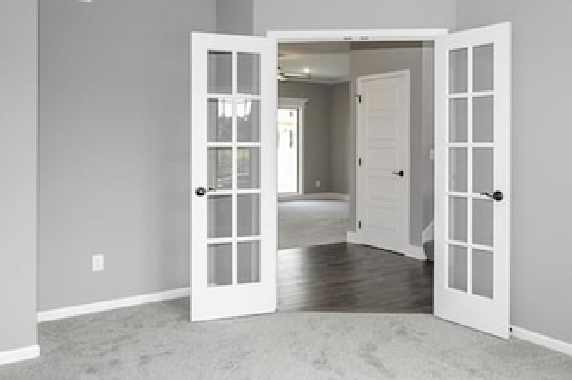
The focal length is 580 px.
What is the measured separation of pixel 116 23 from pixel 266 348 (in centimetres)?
272

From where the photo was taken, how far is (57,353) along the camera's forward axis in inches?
147

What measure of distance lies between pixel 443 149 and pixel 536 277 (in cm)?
111

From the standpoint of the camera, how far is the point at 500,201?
3745 mm

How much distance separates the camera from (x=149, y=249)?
4.87 metres

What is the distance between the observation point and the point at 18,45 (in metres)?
3.55

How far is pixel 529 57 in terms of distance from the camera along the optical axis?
11.9 ft

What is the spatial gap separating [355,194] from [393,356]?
14.2 feet

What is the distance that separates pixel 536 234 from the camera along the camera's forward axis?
144 inches

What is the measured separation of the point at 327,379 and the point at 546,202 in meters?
1.77

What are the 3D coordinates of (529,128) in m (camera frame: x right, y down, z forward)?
(1.60, -0.40, 3.66)

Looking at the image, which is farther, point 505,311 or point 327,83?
point 327,83

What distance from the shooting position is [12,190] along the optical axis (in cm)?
358

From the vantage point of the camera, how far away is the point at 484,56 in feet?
12.6

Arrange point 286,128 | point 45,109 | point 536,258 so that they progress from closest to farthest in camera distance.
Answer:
1. point 536,258
2. point 45,109
3. point 286,128

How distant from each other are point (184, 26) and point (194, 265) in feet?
6.64

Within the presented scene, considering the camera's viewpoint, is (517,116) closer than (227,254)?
Yes

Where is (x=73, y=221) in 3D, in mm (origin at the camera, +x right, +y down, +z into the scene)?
(-1564, 233, 4536)

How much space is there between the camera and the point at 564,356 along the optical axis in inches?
134

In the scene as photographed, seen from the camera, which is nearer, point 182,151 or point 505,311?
point 505,311

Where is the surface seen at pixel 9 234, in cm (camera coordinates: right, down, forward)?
(-159, 25, 359)

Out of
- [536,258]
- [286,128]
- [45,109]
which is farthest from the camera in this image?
[286,128]

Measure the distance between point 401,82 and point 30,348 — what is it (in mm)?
4855
